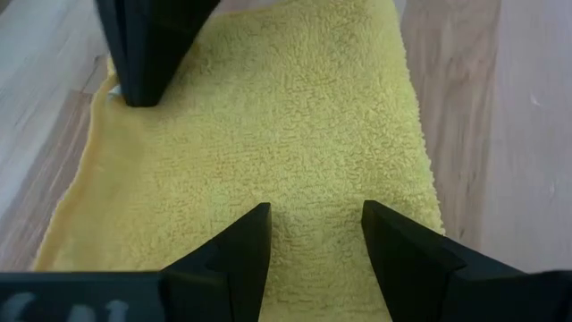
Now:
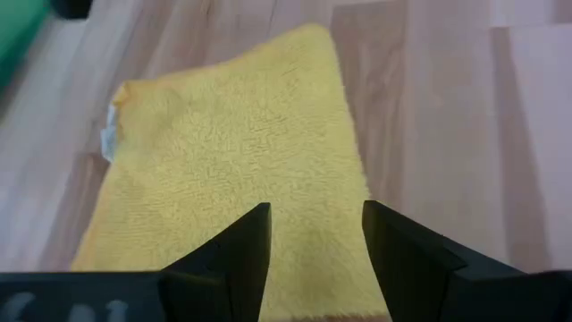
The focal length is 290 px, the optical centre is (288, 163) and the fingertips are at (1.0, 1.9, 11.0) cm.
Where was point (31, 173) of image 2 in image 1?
[9, 105]
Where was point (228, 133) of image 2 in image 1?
[258, 92]
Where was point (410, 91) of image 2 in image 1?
[502, 83]
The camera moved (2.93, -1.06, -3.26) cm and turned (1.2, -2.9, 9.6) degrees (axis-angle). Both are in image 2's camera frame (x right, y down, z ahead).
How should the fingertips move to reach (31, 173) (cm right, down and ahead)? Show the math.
In image 1: (9, 105)
Lens distortion: small, but the parallax is too slight for a reliable depth
Depth: about 20.9 cm
Right of the camera: about -18.8 cm
Down from the camera: about 0.7 cm
From the fingertips = (right, down, depth) - fingertips = (-18.8, 0.7, 20.9) - (1.0, 1.9, 11.0) = (-19.8, -1.2, 9.9) cm
Is that point where the fingertips would close? no
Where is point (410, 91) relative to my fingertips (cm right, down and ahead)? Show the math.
In image 1: (502, 83)
Lens distortion: small
Without the rotation = (502, 83) rotated by (-1.2, 2.9, -9.6) degrees = (507, 50)
Disparity in x = 507 - 410 = 97 px
Pixels from centre = 507 - 288 = 219 px
Depth = (focal length * move right - pixels from centre * move ahead) / disparity = (290 * 2.93 - 219 * (-3.26)) / 97 = (849.7 - (-713.94)) / 97 = 1563.64 / 97 = 16.1 cm
Right of the camera = (x - centre x) * depth / focal length = (410 - 288) * 16.1 / 290 = 6.8 cm
Down from the camera = (y - centre y) * depth / focal length = (91 - 163) * 16.1 / 290 = -4.0 cm
From the fingertips = (right, down, depth) - fingertips = (6.8, -4.0, 16.1) - (1.0, 1.9, 11.0) = (5.8, -5.9, 5.1) cm
Is that point where the fingertips would close? no
